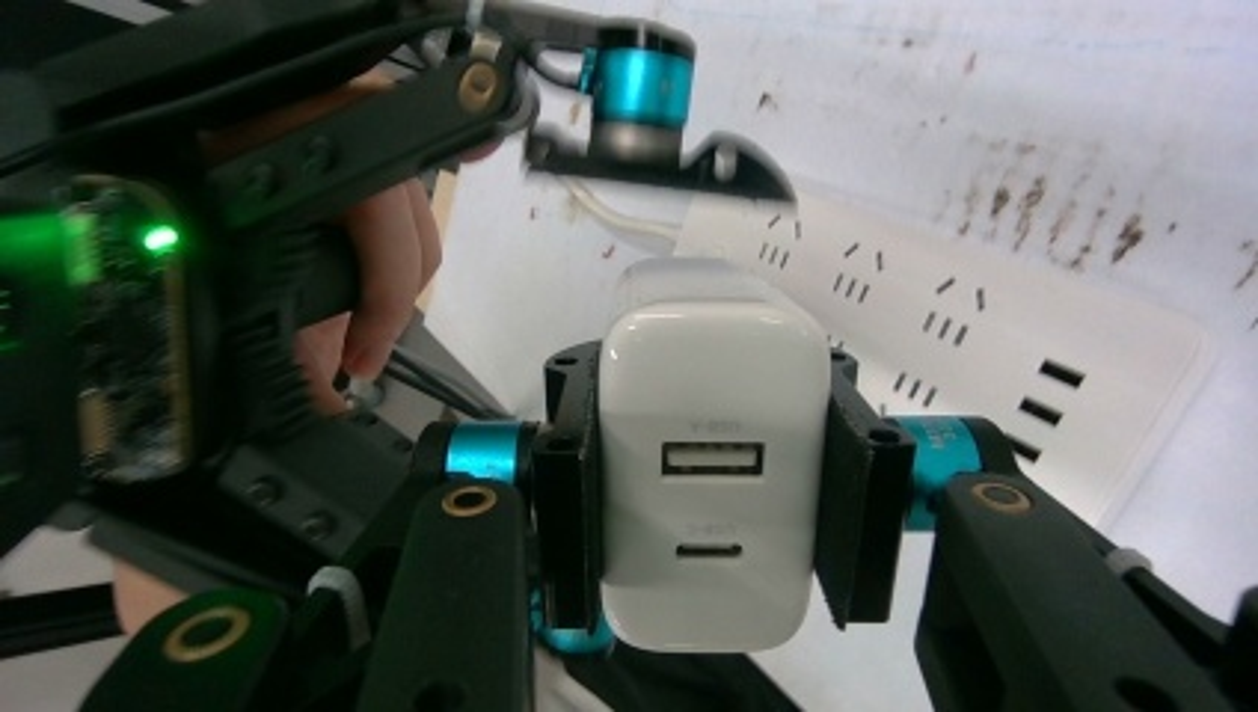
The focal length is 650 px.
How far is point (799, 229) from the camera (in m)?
0.284
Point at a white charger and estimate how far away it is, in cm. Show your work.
Position in the image: (713, 360)
Edge pixels: (603, 455), (820, 455)
Apparent size = 820 - 603 = 217 px
Physical size ~ 2.9 cm
Distance = focal length * physical size / apparent size = 650 * 2.9 / 217 = 8.7 cm
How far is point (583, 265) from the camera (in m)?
0.434
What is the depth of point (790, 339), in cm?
8.3
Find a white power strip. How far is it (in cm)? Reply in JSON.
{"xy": [983, 336], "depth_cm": 22.6}
